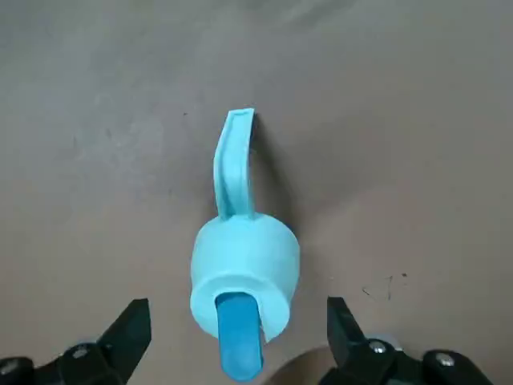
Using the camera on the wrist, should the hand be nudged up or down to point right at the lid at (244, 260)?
Go up to aim at the lid at (244, 260).
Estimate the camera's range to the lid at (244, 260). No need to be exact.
About 6 inches from the camera.
